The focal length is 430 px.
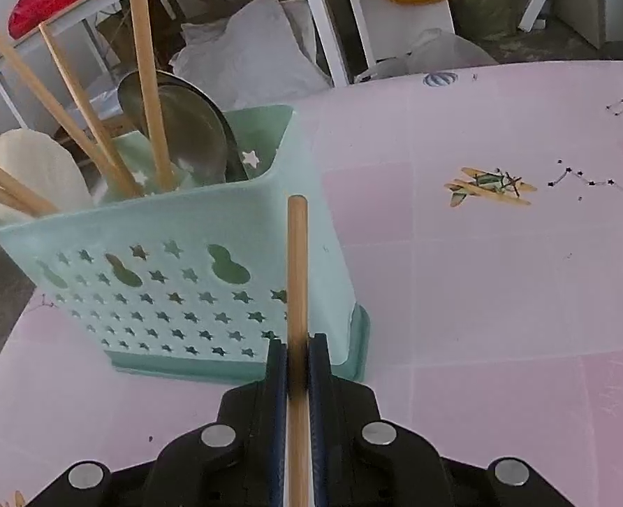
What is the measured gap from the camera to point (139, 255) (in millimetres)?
178

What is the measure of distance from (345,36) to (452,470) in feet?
5.670

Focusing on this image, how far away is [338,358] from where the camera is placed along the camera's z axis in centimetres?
21.6

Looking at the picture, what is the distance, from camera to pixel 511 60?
142.8cm

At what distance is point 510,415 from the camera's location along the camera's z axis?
0.192 meters

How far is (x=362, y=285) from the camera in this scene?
0.925 feet

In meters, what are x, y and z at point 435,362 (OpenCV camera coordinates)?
(0.069, 0.061, 0.228)

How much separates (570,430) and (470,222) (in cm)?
16.2

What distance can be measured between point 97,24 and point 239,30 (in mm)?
853

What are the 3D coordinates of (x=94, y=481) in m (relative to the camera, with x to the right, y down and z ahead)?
(-0.038, 0.040, 0.061)

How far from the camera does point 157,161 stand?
0.582 ft

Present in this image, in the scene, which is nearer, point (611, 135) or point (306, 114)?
point (611, 135)

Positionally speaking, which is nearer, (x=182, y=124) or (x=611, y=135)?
(x=182, y=124)

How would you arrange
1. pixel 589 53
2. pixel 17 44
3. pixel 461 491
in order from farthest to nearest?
1. pixel 589 53
2. pixel 17 44
3. pixel 461 491

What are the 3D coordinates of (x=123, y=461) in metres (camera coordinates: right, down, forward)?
(-0.118, 0.133, 0.232)

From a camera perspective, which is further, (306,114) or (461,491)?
(306,114)

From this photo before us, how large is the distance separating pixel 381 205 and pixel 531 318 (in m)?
0.150

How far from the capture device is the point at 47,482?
0.751 feet

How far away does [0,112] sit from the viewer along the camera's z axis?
60.87 inches

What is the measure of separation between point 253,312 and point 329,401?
111 millimetres

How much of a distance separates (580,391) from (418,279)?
0.126 m

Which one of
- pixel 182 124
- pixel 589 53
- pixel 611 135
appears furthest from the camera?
pixel 589 53

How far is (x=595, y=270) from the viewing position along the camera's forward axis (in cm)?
23.0
